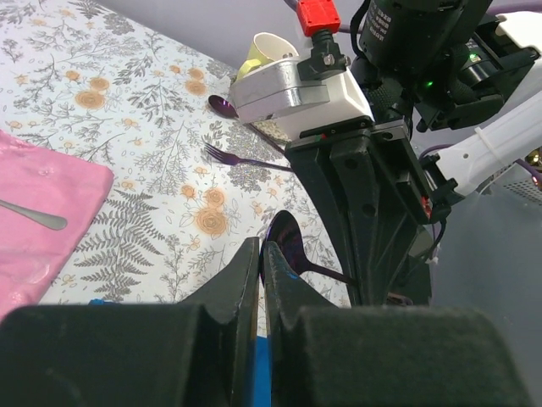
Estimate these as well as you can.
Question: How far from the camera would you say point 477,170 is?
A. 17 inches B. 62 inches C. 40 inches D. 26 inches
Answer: A. 17 inches

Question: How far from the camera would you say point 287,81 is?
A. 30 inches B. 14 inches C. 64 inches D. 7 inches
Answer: D. 7 inches

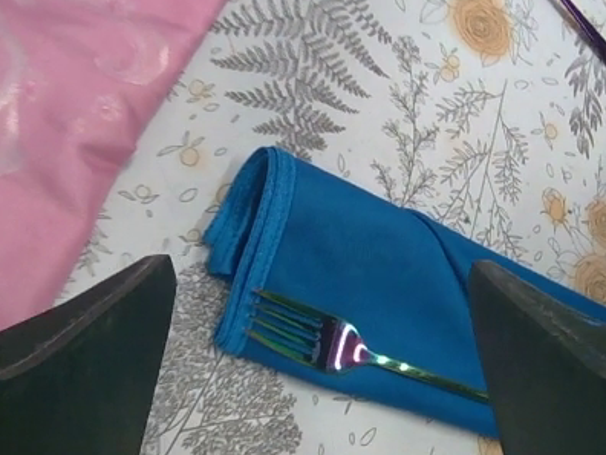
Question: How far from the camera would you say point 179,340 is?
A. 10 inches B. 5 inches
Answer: A. 10 inches

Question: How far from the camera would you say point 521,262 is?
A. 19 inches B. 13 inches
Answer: B. 13 inches

